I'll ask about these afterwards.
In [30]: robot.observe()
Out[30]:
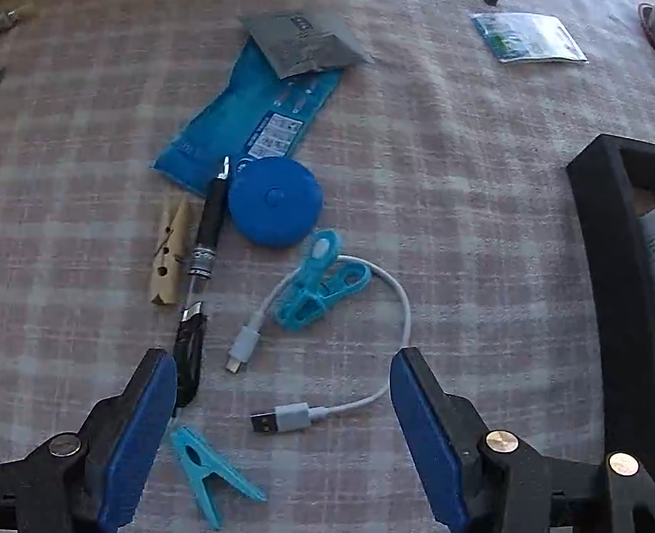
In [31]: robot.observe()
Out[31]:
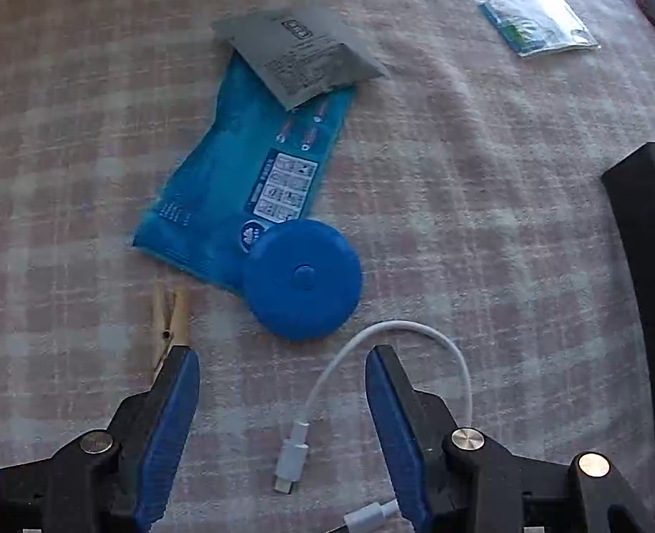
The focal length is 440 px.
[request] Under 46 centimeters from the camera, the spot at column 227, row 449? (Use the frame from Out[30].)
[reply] yes
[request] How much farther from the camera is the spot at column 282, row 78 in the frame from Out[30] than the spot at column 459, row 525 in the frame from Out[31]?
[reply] 17.1 centimeters
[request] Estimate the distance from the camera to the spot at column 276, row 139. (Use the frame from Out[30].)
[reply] approximately 23.1 centimeters
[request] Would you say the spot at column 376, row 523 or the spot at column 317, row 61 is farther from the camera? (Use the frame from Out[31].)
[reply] the spot at column 317, row 61
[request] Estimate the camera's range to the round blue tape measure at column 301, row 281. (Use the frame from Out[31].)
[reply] approximately 16.3 centimeters
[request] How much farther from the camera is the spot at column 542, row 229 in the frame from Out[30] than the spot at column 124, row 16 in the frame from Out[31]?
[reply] 5.4 centimeters
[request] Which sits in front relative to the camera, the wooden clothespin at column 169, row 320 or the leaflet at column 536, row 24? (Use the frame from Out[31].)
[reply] the wooden clothespin
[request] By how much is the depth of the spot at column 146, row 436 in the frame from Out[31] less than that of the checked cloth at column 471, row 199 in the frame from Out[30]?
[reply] 16.2 centimeters
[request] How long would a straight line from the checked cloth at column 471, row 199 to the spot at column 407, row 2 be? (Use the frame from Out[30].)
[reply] approximately 16.4 centimeters
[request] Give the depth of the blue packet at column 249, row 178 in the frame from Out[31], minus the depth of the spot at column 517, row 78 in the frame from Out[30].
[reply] -9.9 centimeters
